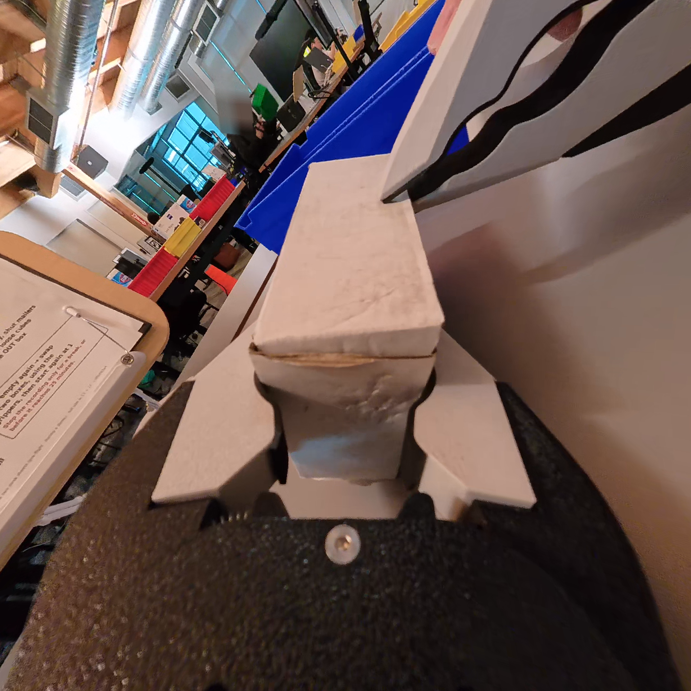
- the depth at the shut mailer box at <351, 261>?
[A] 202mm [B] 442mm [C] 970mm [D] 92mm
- D
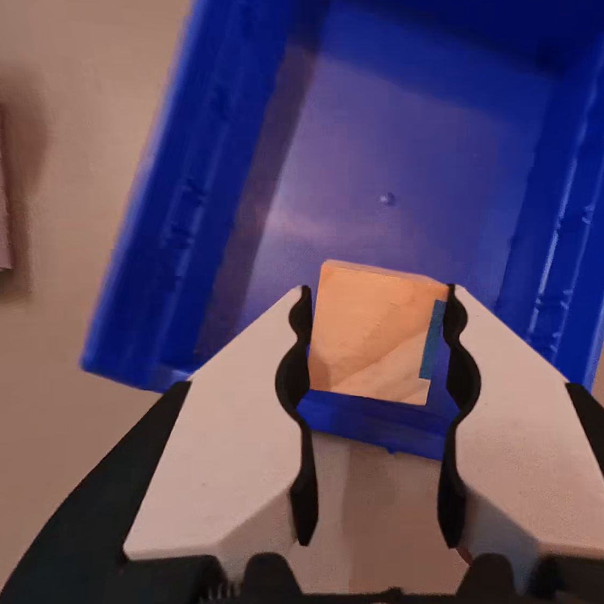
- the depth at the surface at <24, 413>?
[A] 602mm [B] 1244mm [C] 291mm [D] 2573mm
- C
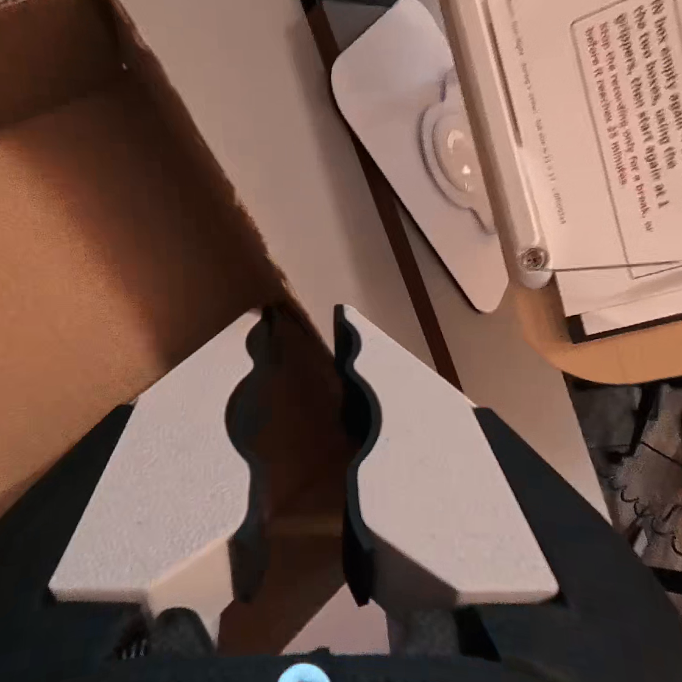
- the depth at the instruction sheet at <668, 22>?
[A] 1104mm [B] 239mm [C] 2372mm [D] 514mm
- B
